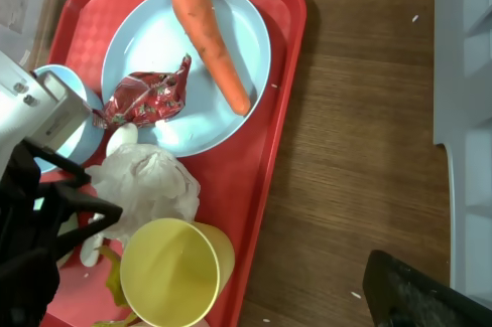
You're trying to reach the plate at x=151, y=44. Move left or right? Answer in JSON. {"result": "left"}
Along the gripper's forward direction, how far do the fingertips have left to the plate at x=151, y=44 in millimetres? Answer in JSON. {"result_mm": 305}
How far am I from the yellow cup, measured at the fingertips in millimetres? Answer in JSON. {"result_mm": 211}
